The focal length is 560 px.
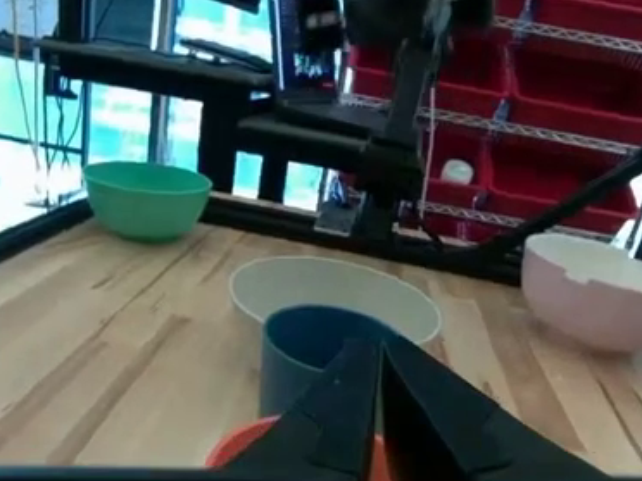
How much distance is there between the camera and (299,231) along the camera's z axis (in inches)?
30.25

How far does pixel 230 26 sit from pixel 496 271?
2.560 m

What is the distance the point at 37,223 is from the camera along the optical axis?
626mm

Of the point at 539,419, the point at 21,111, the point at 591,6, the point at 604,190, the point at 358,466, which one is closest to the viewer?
the point at 358,466

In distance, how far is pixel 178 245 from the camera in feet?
2.219

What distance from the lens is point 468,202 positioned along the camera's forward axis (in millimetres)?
2061

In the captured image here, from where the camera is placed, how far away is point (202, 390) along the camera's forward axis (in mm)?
402

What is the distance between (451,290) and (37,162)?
329.5 cm

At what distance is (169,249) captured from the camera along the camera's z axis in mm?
658

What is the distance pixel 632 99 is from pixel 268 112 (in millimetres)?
1520

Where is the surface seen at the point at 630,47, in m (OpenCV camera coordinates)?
(1.028, -0.639, 1.875)

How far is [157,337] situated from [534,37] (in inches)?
73.67

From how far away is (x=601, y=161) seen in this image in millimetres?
2005

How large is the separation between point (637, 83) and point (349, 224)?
172.6 cm

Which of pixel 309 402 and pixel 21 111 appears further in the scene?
pixel 21 111

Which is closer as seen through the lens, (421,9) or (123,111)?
(421,9)

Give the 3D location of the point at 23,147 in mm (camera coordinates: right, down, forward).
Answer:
(-1787, -557, 3371)

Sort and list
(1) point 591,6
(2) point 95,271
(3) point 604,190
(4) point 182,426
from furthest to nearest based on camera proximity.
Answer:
(1) point 591,6
(3) point 604,190
(2) point 95,271
(4) point 182,426

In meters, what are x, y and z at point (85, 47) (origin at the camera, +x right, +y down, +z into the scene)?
(-0.463, -0.379, 1.115)

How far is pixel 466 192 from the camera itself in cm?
204.8

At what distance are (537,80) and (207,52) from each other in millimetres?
1339

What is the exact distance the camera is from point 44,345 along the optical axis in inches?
16.58

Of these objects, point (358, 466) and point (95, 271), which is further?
point (95, 271)
